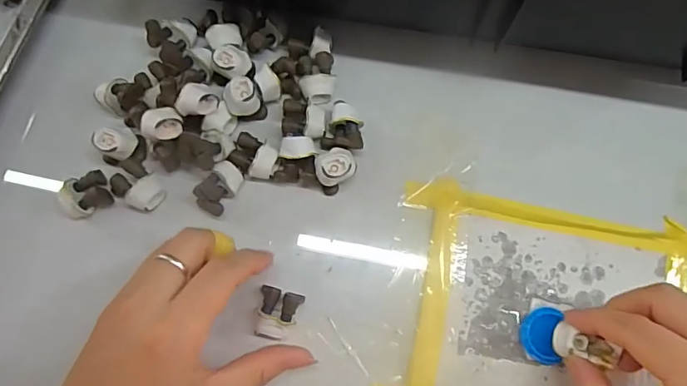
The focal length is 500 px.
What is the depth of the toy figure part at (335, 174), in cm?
29.4
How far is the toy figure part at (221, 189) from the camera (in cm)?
29.3
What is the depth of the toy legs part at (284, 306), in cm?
27.6
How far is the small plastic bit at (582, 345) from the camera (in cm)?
25.4
